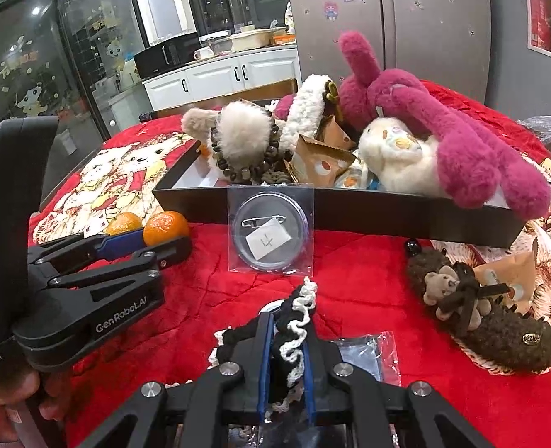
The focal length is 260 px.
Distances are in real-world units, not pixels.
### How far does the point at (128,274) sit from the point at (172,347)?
They're about 5.7 cm apart.

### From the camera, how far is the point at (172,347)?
Approximately 14.1 cm.

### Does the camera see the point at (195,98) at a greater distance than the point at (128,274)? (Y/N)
Y

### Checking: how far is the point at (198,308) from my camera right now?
About 16.1 cm.

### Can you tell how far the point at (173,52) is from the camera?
Its depth is about 146.4 cm.

